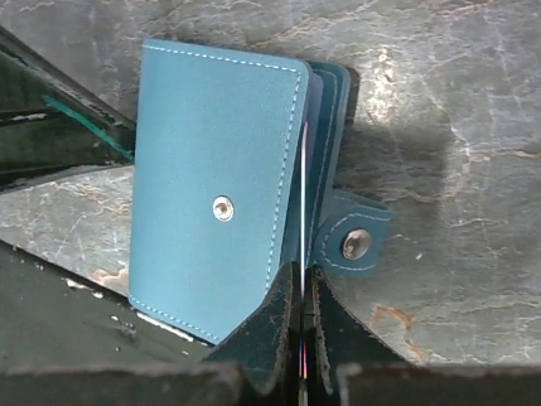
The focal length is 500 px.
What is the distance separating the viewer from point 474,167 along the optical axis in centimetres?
14.9

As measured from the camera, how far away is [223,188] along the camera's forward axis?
16.9cm

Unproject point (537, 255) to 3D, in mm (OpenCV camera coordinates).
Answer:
(82, 16, 144)

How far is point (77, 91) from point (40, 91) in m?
0.012

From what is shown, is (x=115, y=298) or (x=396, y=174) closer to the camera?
(x=396, y=174)

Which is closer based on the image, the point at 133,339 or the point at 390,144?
the point at 390,144

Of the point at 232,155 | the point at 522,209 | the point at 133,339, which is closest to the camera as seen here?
the point at 522,209

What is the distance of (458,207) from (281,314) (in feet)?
0.262

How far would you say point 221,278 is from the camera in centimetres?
17.6

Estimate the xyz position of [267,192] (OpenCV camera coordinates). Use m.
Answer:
(-0.001, -0.003, 0.159)

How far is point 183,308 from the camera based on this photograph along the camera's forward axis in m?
0.189

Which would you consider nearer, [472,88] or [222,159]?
[472,88]

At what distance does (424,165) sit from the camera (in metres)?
0.157

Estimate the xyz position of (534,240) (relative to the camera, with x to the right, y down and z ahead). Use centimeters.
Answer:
(8.0, 1.1, 14.4)

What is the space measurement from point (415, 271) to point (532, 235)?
39 millimetres

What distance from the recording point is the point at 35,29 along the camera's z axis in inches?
9.20

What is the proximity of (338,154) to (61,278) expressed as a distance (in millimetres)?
166

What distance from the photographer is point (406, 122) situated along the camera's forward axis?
158 mm

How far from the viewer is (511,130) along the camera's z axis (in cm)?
14.3

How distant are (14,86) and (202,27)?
6.8 centimetres

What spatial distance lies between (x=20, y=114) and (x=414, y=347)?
157 millimetres

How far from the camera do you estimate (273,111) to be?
15.3 centimetres

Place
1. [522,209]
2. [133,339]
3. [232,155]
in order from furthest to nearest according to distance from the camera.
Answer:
[133,339], [232,155], [522,209]
